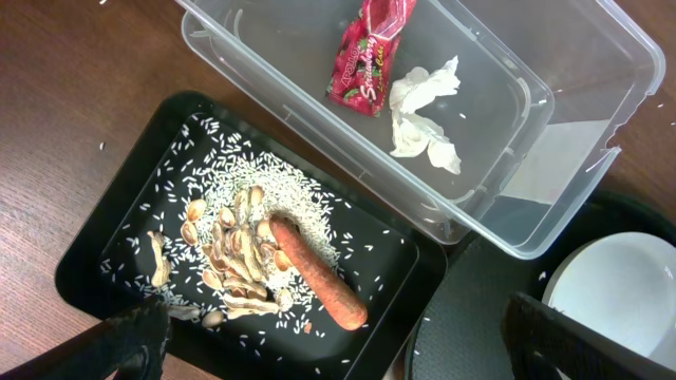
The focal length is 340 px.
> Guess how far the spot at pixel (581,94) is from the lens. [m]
roughly 0.304 metres
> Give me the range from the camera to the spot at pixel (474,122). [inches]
roughly 13.3 inches
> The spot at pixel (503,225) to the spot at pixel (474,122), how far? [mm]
roughly 109 millimetres
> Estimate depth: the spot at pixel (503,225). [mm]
roughly 286 millimetres
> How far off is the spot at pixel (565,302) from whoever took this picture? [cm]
roughly 36.2 centimetres
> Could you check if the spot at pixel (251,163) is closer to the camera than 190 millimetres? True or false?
false
